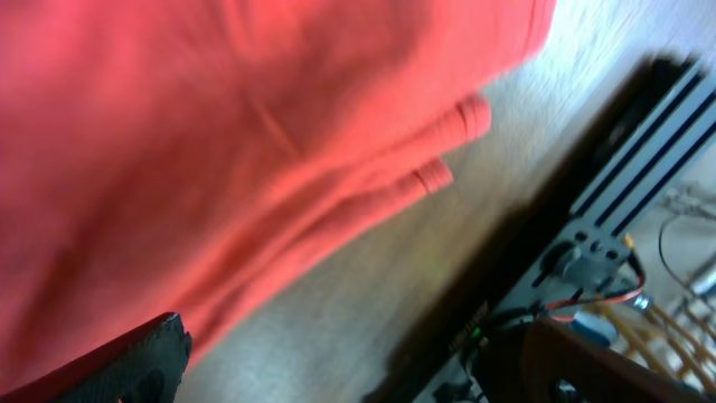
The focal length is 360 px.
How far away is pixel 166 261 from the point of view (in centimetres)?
18.7

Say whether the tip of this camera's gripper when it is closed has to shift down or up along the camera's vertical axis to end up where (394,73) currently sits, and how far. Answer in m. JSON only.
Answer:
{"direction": "up", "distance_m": 0.092}

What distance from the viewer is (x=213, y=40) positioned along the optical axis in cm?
15.5

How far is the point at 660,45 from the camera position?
205 mm

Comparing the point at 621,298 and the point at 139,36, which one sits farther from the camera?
the point at 621,298

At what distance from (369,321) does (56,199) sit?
19.4 cm

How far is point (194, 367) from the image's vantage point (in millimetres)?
239

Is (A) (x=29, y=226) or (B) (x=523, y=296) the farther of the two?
(B) (x=523, y=296)

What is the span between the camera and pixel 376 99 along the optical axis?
0.531 feet

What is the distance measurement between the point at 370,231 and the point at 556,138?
0.126 meters

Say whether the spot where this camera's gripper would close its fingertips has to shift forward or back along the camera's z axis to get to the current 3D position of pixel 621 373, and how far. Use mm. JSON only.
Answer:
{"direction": "back", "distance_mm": 32}

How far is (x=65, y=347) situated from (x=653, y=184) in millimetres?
365

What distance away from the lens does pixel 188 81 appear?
16.0 cm

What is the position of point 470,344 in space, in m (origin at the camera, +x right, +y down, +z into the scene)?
(0.077, 0.096, 0.241)

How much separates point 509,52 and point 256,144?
0.133m

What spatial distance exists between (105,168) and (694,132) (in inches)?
12.72

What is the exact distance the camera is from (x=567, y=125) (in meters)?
0.216

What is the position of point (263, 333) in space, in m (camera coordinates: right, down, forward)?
(-0.060, 0.087, 0.238)

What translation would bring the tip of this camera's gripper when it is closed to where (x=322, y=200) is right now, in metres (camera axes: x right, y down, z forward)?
(-0.016, -0.035, 0.091)

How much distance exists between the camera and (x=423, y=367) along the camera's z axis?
276mm

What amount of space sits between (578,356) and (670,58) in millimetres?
219

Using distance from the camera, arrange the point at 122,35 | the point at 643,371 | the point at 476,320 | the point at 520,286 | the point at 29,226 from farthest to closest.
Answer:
the point at 476,320 → the point at 520,286 → the point at 29,226 → the point at 122,35 → the point at 643,371

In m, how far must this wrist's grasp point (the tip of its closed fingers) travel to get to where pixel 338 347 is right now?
0.181

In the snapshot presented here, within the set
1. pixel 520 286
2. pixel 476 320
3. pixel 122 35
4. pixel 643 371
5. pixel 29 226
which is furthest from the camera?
pixel 476 320

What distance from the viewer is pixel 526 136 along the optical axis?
0.213 m

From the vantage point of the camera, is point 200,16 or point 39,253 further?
point 39,253

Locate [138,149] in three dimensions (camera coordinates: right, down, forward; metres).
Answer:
(-0.101, -0.024, 0.168)
